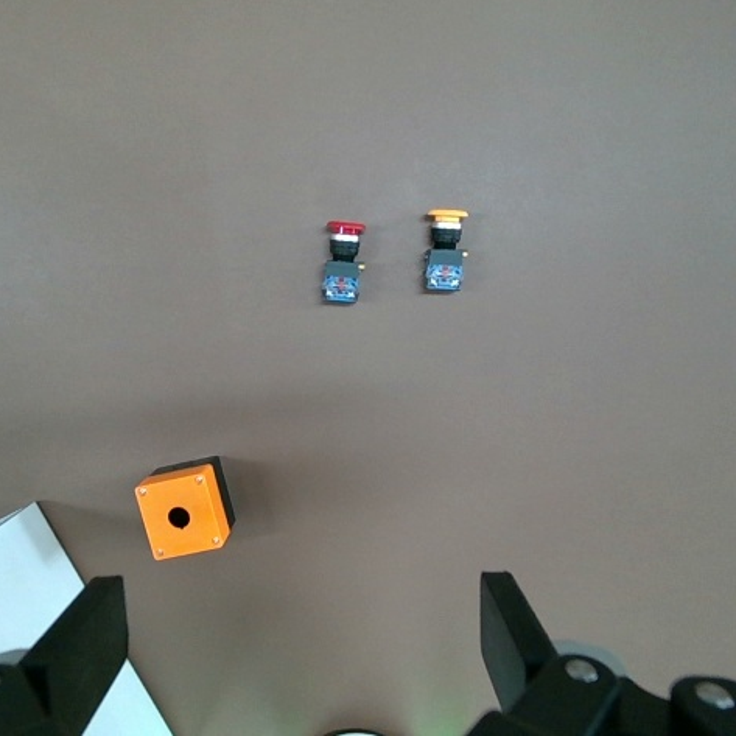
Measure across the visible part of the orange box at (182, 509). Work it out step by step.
Real span ≈ 8.7 cm
Opposite edges: (143, 520), (229, 497)
Span in pixels = √((229 − 143)² + (520 − 497)²) = 89 px
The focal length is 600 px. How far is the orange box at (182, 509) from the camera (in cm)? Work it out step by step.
Depth = focal length × real span / span in pixels = 600 × 8.7 / 89 = 58.7 cm
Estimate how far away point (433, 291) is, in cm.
60.9
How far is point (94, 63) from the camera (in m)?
0.590
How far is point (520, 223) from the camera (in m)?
0.596
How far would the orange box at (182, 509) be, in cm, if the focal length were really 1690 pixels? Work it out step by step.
Depth = focal length × real span / span in pixels = 1690 × 8.7 / 89 = 165.2 cm
